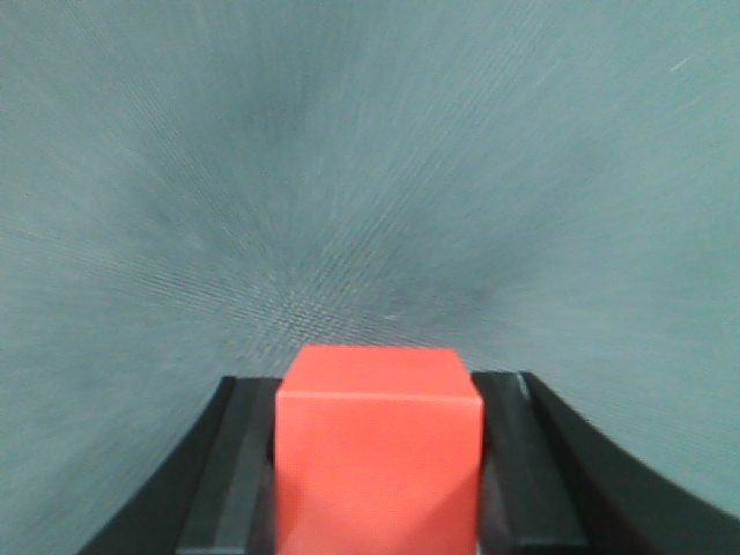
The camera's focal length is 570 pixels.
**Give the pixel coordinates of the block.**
(377, 452)

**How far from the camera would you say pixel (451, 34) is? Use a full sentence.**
From where the picture was taken, pixel (451, 34) is about 198 millimetres away.

